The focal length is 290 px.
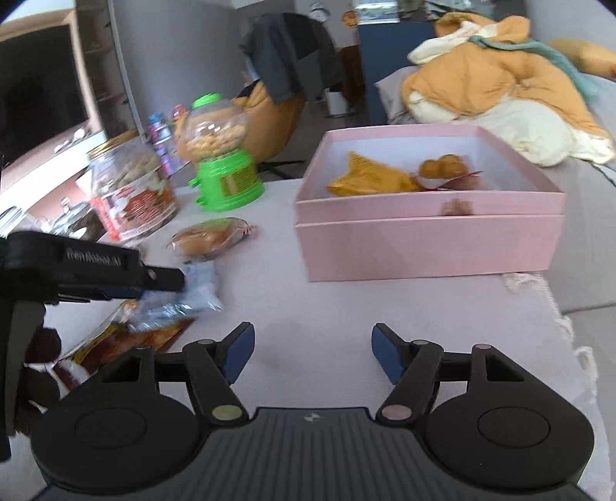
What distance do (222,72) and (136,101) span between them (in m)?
1.744

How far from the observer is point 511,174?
0.216 meters

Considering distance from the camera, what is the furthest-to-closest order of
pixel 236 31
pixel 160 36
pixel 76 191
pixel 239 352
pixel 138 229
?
pixel 236 31, pixel 160 36, pixel 76 191, pixel 138 229, pixel 239 352

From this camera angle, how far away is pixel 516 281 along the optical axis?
0.171 m

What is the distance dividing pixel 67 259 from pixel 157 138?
3.047m

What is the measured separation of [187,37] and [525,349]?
4025 millimetres

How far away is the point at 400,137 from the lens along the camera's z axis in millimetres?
312

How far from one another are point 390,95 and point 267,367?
1.293 m

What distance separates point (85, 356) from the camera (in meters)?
0.157

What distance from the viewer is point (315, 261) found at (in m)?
0.205

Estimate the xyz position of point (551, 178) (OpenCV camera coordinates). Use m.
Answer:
(0.492, -0.166, 0.416)

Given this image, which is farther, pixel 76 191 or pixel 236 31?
pixel 236 31

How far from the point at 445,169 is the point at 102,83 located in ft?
8.840

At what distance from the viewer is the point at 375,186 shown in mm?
225

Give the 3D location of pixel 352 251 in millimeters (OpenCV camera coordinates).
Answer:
(28, -6, 194)

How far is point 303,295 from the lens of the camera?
206 millimetres

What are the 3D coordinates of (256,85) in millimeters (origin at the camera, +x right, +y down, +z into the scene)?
(-274, -879, 1242)

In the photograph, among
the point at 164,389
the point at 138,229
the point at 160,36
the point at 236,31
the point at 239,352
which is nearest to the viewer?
the point at 239,352

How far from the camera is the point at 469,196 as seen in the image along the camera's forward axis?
0.155m

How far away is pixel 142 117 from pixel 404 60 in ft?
7.683

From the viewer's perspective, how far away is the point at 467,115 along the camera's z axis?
0.666 metres

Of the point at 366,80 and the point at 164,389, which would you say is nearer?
the point at 164,389

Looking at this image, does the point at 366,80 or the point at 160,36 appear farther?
the point at 160,36
